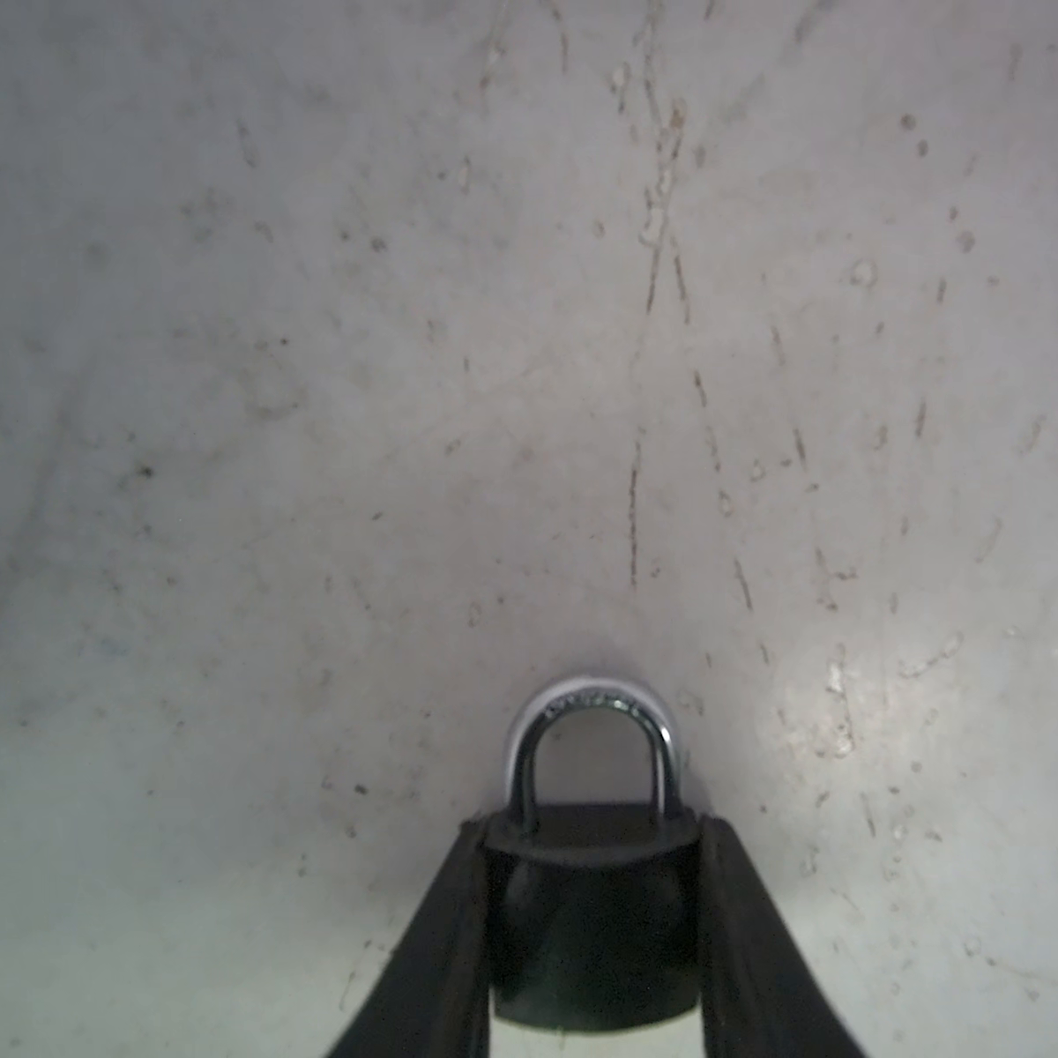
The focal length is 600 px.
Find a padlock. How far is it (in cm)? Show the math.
Pixel: (592, 868)
Edge pixels: (488, 854), (697, 854)
Size in pixels = 697 − 488 = 209 px
True size ≈ 3.0 cm
Depth = focal length × true size / size in pixels = 600 × 3.0 / 209 = 8.6 cm
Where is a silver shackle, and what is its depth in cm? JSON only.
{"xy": [587, 692], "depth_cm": 9.2}
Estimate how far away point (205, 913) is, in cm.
10.1
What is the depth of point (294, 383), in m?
0.087
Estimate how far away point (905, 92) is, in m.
0.079
